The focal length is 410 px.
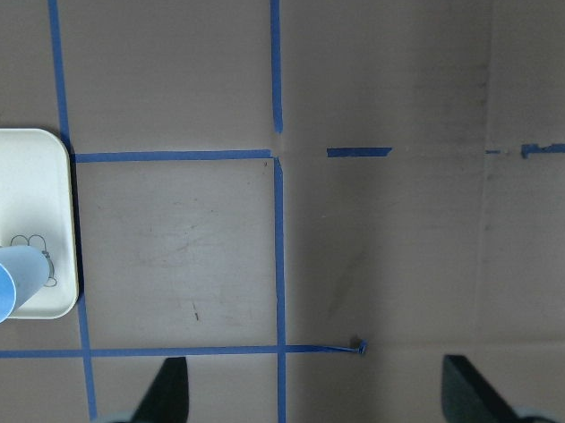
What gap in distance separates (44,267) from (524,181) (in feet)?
1.855

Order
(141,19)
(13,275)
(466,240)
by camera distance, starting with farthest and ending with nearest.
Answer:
1. (466,240)
2. (141,19)
3. (13,275)

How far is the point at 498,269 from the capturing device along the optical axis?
0.496 m

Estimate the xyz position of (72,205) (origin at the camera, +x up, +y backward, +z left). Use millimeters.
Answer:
(7, -479, 242)

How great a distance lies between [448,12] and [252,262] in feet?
1.172

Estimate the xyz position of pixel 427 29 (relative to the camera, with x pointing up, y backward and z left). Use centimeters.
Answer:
(20.0, -45.2, -15.9)

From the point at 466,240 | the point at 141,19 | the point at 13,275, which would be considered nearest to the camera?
the point at 13,275

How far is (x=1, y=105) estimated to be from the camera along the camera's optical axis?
0.466 m

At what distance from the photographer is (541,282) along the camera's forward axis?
19.64 inches

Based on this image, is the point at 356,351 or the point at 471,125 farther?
the point at 356,351

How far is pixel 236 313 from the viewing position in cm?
50.6

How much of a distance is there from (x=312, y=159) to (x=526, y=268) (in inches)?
11.42

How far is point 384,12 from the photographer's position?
0.449 metres

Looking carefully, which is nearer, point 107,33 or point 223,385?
point 107,33

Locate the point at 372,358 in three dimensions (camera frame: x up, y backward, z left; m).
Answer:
(-0.183, -0.515, -0.111)

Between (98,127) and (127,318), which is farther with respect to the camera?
(127,318)

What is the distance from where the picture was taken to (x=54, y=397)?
20.66 inches

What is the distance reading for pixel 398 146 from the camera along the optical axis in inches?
18.60

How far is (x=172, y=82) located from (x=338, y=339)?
360mm

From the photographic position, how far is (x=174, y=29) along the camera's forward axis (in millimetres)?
452

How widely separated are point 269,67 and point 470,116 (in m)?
0.234

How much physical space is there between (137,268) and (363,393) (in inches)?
12.62

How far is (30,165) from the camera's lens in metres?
0.473
